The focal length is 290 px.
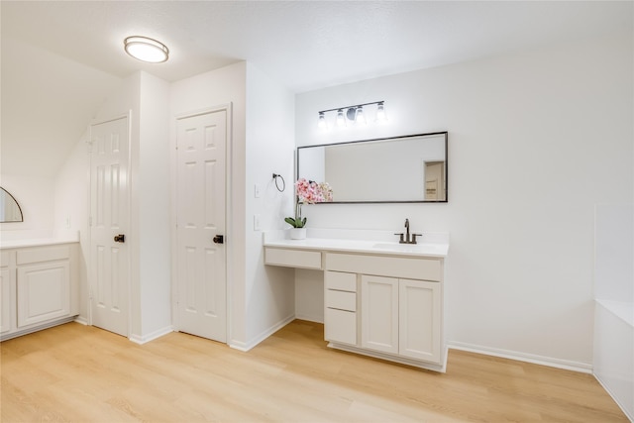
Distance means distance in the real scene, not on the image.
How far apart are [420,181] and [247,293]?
1.81 meters

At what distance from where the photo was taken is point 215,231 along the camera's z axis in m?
2.61

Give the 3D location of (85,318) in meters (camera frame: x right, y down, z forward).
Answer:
(-2.40, 1.11, 3.05)

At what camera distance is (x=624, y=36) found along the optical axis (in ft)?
6.77

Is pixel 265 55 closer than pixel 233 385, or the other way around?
pixel 233 385

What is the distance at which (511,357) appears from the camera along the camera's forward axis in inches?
91.4

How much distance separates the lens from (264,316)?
8.96 ft

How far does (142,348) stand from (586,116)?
3.94 metres

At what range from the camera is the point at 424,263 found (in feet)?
6.83

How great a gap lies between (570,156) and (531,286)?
3.36 ft

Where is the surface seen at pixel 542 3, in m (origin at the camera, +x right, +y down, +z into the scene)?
(1.37, -1.26, 1.79)

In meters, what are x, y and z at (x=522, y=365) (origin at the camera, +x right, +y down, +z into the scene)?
(1.56, 1.16, 2.23)

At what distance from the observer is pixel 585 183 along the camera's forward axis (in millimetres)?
2146

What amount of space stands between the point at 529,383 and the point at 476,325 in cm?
52

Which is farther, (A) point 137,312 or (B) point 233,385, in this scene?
(A) point 137,312

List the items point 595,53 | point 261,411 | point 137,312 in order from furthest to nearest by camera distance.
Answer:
point 137,312 → point 595,53 → point 261,411

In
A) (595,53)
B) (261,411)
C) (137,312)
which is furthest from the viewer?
(137,312)

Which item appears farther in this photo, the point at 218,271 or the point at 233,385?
the point at 218,271

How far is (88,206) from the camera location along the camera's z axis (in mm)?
2982

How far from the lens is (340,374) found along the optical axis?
2.11 m

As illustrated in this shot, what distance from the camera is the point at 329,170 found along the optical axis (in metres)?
3.02

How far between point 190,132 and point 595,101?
325 cm

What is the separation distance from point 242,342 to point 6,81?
9.35ft
